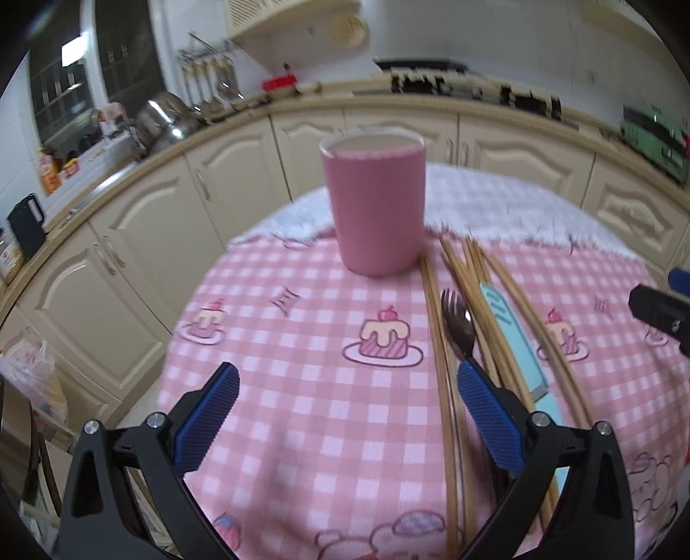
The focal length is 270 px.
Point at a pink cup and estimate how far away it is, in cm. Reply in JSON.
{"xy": [375, 202], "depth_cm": 18.1}
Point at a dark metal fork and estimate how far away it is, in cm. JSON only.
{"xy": [459, 321], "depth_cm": 17.8}
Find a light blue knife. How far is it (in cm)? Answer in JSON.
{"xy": [510, 331], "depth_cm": 16.4}
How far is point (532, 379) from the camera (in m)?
0.137
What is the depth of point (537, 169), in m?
0.539
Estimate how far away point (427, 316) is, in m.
0.197
